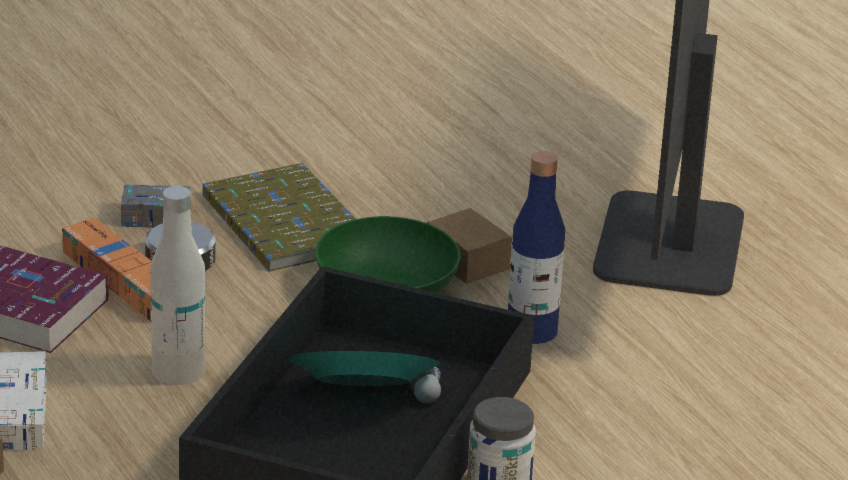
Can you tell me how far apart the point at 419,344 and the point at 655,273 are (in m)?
0.333

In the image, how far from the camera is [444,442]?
106.11 inches

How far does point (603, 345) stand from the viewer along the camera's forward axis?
9.869 feet

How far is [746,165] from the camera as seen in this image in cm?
340.0

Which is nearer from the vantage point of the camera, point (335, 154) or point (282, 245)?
point (282, 245)

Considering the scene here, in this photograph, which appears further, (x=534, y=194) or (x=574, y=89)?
(x=574, y=89)

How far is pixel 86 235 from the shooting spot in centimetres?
310.9

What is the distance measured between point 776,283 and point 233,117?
783 mm

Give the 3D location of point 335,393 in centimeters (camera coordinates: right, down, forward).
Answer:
(-9.9, 17.2, 289.5)

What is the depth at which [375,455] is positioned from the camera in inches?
110.03

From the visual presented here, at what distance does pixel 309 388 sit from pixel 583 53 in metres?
0.948

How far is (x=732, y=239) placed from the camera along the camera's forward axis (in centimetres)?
321.1

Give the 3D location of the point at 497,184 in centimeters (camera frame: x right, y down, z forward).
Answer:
(9.5, -7.1, 333.0)

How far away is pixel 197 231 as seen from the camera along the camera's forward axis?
312.8 centimetres

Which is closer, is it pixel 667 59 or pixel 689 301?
pixel 689 301

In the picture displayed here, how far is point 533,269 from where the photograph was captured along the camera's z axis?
2954mm

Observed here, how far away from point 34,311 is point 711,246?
2.748 feet
